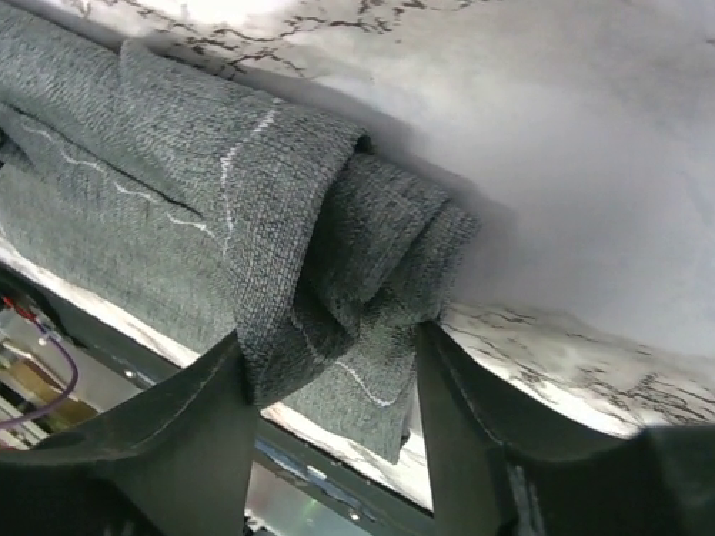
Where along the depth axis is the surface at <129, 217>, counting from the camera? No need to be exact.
Around 20 cm.

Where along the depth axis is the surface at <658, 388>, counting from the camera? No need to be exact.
Around 13 cm.

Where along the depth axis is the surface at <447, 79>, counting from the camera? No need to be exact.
Around 10 cm.

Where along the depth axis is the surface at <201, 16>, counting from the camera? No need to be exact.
Around 12 cm.

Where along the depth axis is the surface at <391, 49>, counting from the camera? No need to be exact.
Around 10 cm.

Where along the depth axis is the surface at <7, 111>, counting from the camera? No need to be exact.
Around 19 cm.

